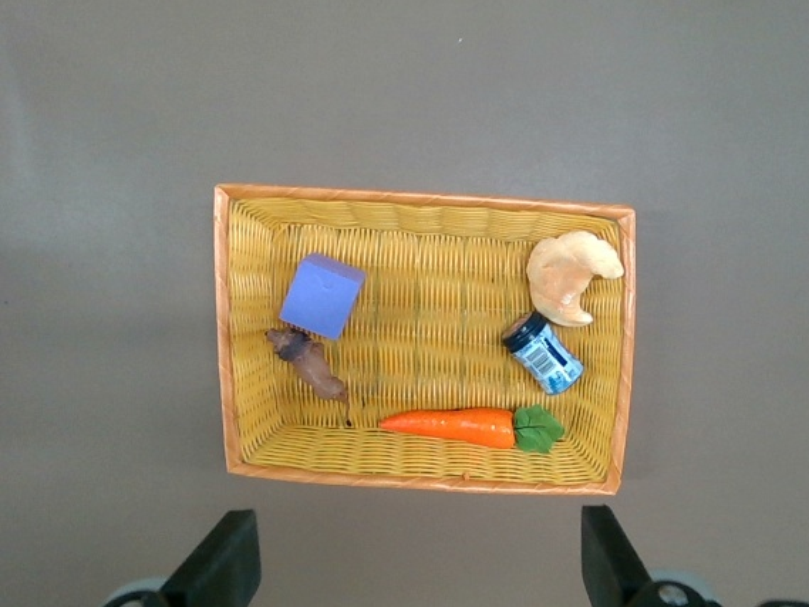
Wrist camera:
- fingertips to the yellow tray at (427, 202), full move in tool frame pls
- Left by 0.6 inches, up by 4.8 inches, forward by 14.2 inches.
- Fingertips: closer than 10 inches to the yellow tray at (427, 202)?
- No.
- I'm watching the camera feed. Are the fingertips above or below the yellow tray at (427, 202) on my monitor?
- Below.
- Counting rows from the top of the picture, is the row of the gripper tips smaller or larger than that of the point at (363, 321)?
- Larger.
